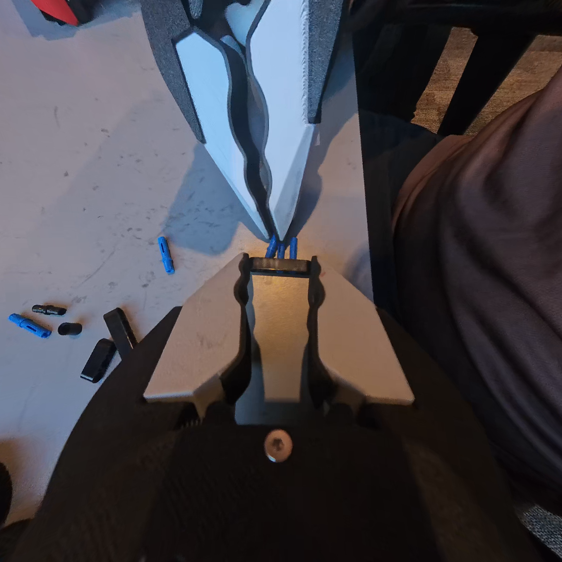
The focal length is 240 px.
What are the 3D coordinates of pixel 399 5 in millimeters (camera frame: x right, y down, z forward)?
(111, -257, 220)

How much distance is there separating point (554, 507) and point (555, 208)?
26.0 cm

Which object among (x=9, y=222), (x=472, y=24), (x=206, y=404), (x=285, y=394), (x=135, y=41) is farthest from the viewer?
(x=472, y=24)

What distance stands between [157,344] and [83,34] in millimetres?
286

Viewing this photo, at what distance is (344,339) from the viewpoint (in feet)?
0.260

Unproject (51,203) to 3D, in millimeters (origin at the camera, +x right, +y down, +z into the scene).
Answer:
(-157, -53, 161)

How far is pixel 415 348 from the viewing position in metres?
0.076

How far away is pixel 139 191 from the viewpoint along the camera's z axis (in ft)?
0.541

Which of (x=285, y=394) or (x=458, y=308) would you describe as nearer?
(x=285, y=394)

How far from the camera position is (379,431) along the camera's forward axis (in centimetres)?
5.7

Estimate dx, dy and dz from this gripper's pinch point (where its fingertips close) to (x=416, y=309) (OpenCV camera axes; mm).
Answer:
(120, 40, 57)

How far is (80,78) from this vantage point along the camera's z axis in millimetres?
187

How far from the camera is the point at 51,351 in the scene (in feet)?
0.456

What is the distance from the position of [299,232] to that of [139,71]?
187 mm

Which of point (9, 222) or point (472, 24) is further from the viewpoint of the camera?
point (472, 24)

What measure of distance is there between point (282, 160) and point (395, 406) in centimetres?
11.1

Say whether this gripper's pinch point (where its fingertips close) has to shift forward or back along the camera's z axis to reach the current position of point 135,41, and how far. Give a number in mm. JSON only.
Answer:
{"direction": "forward", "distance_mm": 44}

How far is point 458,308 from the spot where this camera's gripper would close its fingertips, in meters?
0.135

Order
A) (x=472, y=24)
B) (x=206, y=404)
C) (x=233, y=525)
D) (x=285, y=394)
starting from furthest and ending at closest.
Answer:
(x=472, y=24), (x=285, y=394), (x=206, y=404), (x=233, y=525)

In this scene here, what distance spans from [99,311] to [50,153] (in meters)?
0.126

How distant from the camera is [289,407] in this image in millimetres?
134

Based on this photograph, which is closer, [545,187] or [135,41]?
[545,187]

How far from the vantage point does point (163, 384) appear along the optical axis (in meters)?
0.066

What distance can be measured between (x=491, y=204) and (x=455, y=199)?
1.03 inches

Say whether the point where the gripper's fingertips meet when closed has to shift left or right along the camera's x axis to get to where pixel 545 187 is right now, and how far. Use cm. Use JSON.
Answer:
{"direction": "right", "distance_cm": 15.7}

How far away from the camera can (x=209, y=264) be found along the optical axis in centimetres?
15.4

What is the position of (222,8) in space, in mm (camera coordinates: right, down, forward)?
(-26, -122, 105)
